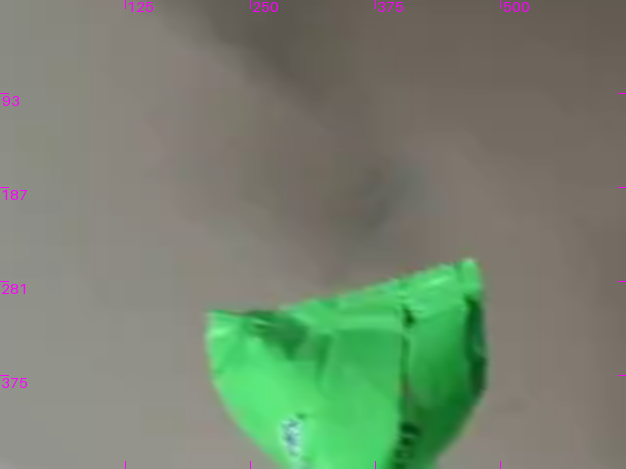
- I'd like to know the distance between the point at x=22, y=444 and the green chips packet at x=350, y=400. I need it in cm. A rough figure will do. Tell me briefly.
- The distance is about 21 centimeters.
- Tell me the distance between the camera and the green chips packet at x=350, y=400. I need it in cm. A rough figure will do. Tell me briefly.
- I'd say 14 centimeters.
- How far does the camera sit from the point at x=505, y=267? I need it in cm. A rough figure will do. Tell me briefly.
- That's 33 centimeters.
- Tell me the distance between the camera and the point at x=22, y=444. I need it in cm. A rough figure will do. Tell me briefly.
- Approximately 31 centimeters.
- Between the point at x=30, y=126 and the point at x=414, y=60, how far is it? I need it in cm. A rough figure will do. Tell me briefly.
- The distance is about 16 centimeters.
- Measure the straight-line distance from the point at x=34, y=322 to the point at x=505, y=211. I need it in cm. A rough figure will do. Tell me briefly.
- Approximately 20 centimeters.
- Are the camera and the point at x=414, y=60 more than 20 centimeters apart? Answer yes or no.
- Yes.
